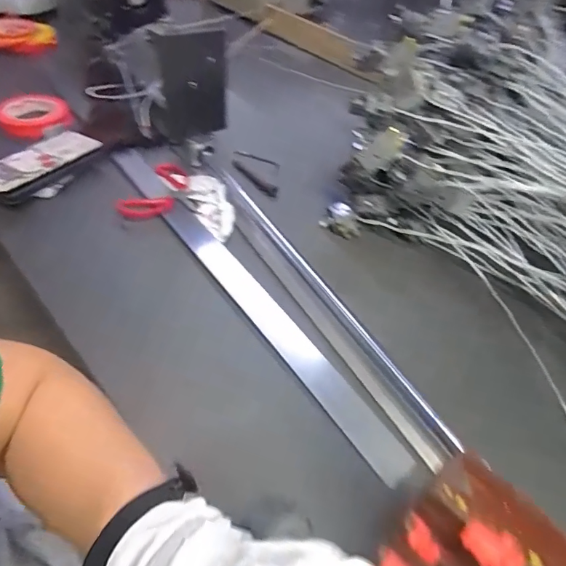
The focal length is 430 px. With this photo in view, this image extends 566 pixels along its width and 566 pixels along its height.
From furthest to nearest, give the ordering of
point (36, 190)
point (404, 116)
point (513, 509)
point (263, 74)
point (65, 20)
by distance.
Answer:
point (65, 20), point (263, 74), point (36, 190), point (404, 116), point (513, 509)

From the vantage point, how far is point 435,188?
0.524 meters

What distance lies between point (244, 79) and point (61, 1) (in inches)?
21.81

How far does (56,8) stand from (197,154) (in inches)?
31.78

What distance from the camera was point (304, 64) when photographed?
40.93 inches

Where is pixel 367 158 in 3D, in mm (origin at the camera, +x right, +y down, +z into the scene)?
(102, -150, 513)

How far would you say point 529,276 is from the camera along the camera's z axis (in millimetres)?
512

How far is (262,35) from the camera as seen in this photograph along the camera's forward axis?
3.730 feet

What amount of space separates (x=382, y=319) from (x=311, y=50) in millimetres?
843

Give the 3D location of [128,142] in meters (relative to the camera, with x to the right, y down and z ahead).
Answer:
(-0.251, -0.228, 0.686)

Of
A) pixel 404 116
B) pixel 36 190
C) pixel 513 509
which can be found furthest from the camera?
pixel 36 190

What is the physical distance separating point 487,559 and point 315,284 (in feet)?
1.022

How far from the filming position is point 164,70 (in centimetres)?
92.5

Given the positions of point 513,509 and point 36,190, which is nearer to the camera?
point 513,509

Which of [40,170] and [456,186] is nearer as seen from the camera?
[456,186]

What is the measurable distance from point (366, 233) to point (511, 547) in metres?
0.438

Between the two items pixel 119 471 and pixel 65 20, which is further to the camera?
pixel 65 20

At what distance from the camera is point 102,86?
0.694 metres

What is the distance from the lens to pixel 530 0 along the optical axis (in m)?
0.571

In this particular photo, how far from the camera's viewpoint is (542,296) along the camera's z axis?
0.518 metres

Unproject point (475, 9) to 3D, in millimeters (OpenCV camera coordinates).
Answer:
(282, -401, 612)

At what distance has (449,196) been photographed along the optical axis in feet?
1.729

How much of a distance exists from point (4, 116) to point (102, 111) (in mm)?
152
